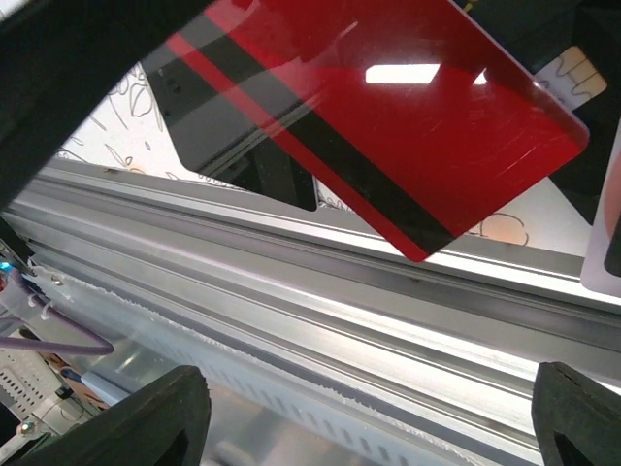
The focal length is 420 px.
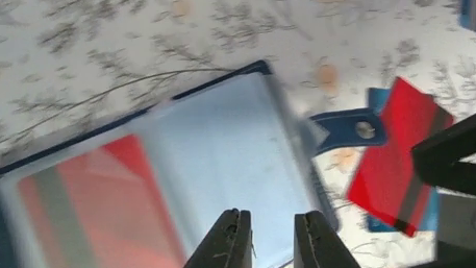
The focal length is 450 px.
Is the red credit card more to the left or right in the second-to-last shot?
right
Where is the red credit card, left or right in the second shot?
right
